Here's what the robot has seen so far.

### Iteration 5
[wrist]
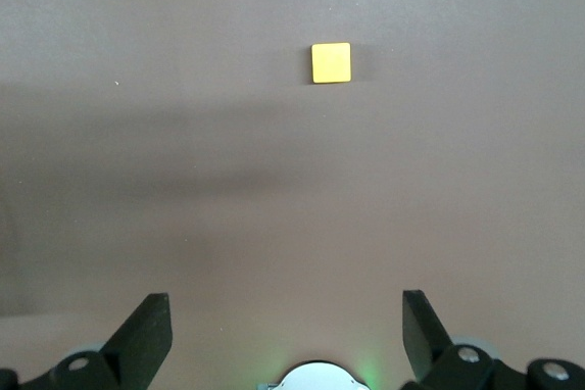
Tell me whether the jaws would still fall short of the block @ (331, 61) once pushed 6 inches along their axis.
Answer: Yes.

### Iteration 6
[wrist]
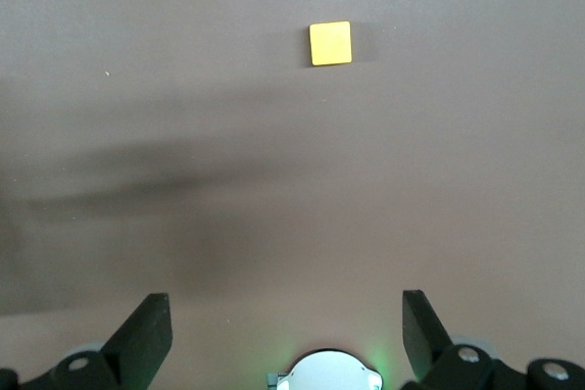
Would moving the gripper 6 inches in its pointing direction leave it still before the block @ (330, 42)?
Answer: Yes.

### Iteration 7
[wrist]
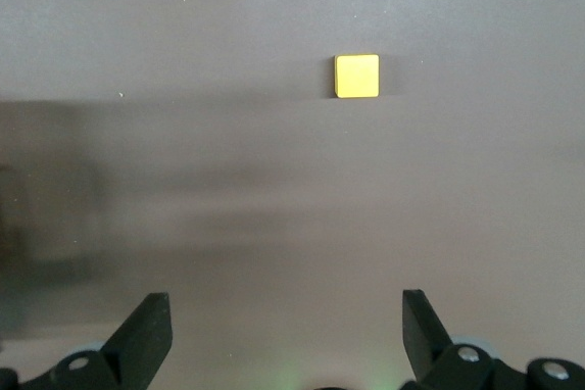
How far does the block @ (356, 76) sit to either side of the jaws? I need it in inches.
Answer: right by 2.6

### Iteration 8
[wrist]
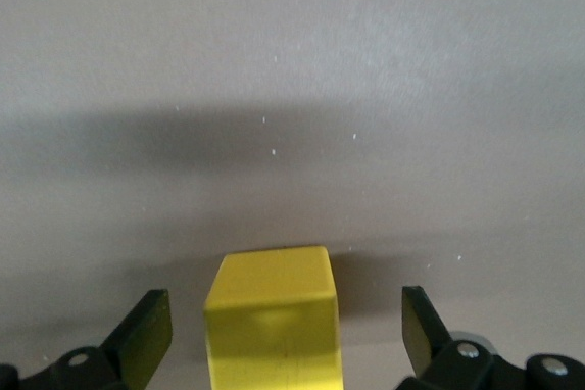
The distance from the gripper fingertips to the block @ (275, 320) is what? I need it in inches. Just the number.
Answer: 0.8
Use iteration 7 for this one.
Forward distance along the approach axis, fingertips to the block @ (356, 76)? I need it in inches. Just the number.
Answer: 12.8
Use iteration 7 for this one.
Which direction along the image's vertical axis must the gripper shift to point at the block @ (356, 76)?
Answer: up
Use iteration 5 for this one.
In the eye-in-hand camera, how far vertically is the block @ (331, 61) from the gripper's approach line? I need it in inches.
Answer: up by 5.5
